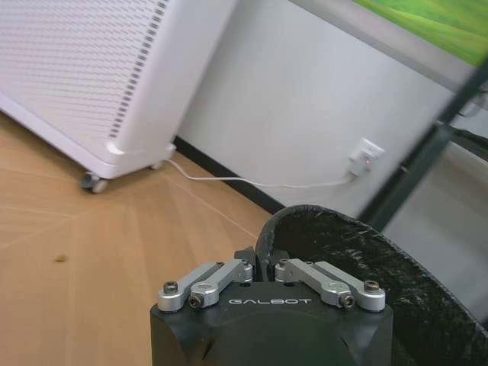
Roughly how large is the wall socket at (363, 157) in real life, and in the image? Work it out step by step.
True size ≈ 12.6 cm
Edge pixels: (353, 173), (374, 143)
Apparent size = √((374 - 353)² + (173 - 143)²) = 37 px
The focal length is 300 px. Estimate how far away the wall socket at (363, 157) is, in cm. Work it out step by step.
Depth = focal length · true size / apparent size = 300 · 12.6 / 37 = 102.2 cm
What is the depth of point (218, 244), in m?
0.874
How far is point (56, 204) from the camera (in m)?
0.687
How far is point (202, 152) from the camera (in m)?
1.248
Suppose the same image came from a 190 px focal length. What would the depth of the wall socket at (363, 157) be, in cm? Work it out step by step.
Depth = focal length · true size / apparent size = 190 · 12.6 / 37 = 64.7 cm
